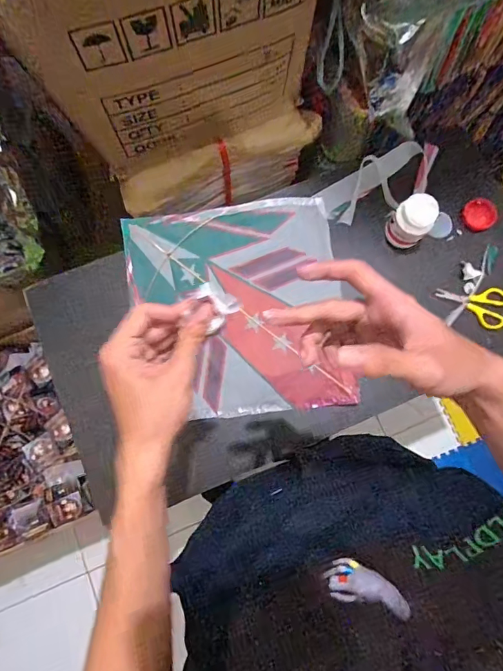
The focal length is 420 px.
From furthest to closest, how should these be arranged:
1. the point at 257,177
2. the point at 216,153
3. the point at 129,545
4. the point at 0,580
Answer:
the point at 0,580 → the point at 257,177 → the point at 216,153 → the point at 129,545

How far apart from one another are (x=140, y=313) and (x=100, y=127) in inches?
22.68

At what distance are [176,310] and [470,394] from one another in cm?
22.7

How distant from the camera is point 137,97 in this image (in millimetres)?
624

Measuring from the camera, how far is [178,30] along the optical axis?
1.788ft

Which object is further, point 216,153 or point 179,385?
point 216,153

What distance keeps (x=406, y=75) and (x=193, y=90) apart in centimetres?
35.2

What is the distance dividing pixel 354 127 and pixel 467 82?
8.68 inches

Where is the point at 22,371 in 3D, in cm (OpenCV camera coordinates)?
(-50.9, 8.1, 94.3)

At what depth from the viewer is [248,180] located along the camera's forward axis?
937 millimetres

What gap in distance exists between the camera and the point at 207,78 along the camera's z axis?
0.66 m

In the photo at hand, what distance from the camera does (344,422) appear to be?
2.074ft

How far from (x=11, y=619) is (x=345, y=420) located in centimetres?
127.7

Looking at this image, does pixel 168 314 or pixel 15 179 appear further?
pixel 15 179

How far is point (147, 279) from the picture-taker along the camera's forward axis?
2.199ft

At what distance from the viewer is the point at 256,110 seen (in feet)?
2.55

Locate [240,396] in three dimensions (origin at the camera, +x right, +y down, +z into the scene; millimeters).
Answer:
(-17, 93, 647)

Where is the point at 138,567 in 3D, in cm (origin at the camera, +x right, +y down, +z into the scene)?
(-8.1, 16.7, 30.5)

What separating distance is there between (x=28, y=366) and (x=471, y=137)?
3.760 ft

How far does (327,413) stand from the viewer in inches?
25.07

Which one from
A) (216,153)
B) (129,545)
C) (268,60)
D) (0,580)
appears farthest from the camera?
(0,580)

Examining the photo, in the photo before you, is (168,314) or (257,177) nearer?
(168,314)

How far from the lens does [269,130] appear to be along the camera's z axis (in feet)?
2.71
